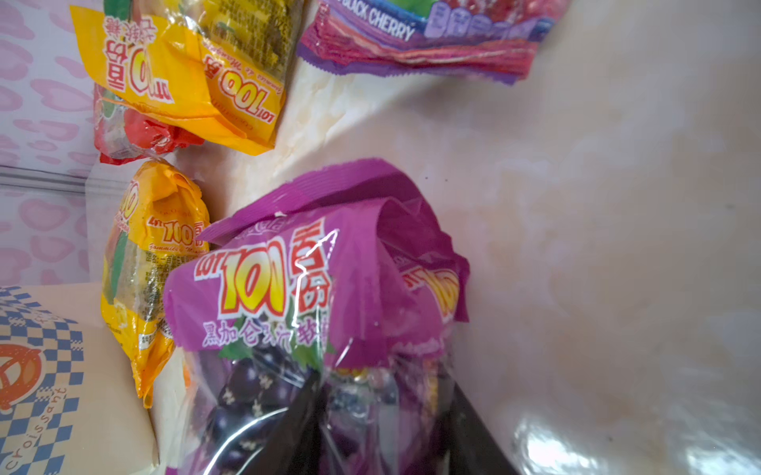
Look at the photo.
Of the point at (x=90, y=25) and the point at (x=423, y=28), the point at (x=90, y=25) is higher.
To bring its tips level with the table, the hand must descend 4.5 cm.
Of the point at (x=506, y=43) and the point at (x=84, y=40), the point at (x=84, y=40) is higher.
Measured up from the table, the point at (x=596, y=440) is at 0.0 cm.
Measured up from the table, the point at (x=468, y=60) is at 2.3 cm.
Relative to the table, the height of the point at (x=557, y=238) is 0.0 cm.
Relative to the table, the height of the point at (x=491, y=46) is 2.1 cm.
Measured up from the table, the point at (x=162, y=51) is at 7.0 cm.
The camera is 12.2 cm above the table.
